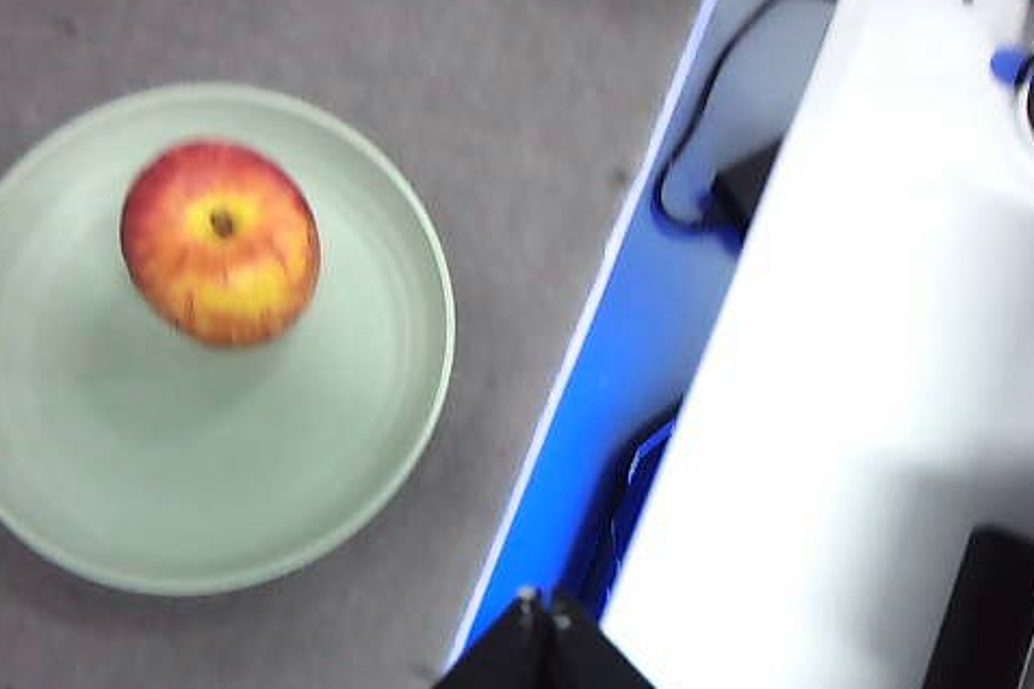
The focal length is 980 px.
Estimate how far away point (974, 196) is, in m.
0.423
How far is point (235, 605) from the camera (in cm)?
39.5
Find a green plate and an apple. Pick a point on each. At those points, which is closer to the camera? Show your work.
Green plate: pixel (163, 464), depth ≈ 40.0 cm
Apple: pixel (220, 239), depth ≈ 36.1 cm
Comparison: 36.1 < 40.0
Answer: apple
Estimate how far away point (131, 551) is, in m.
0.387
